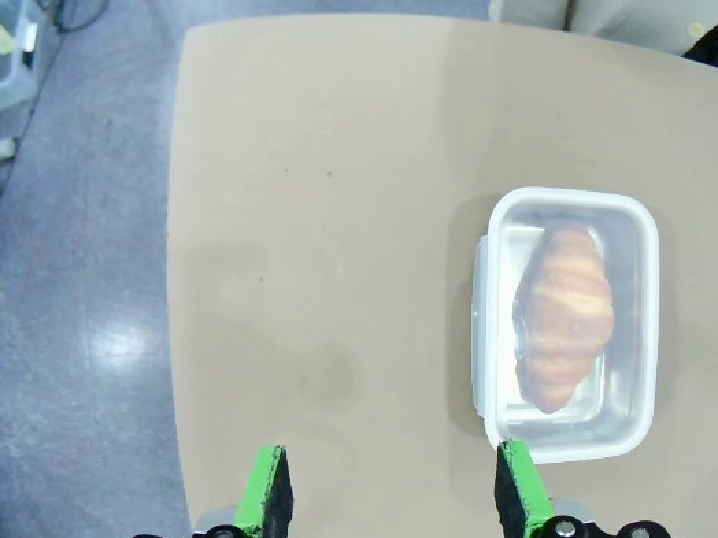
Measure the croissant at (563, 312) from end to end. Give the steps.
Actual span ≈ 13.8 cm
Edge pixels: (559, 228), (568, 403)
Span in the image = √((568 - 559)² + (403 - 228)²) = 175 px
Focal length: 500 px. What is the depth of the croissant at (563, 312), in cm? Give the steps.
Depth = focal length · actual span / span in the image = 500 · 13.8 / 175 = 39.4 cm
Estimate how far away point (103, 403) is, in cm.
115.4
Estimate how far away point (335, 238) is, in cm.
36.5
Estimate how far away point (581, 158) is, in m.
0.38
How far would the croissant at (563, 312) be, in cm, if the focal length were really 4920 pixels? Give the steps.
Depth = focal length · actual span / span in the image = 4920 · 13.8 / 175 = 388.0 cm
